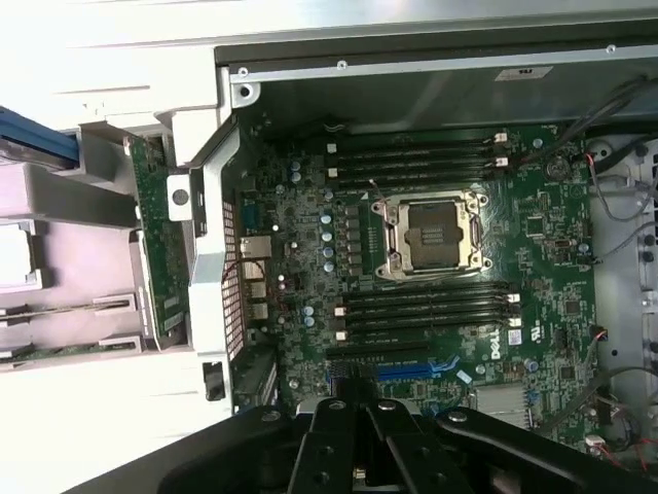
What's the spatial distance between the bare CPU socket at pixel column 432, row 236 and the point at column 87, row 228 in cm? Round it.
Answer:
31
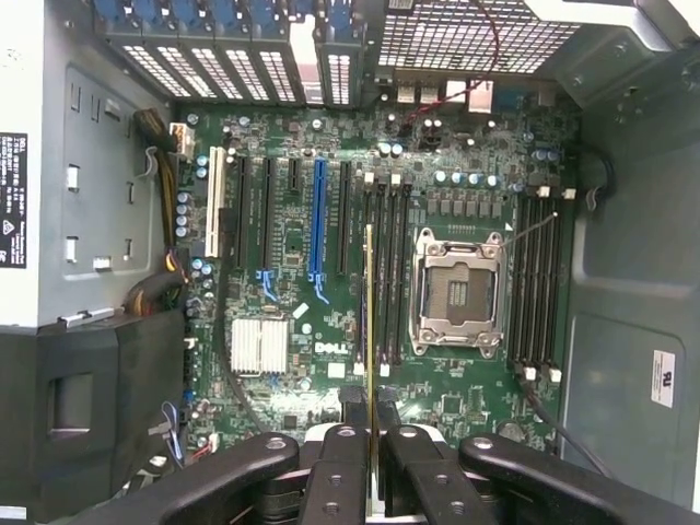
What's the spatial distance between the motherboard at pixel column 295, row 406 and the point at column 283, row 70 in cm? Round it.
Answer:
25
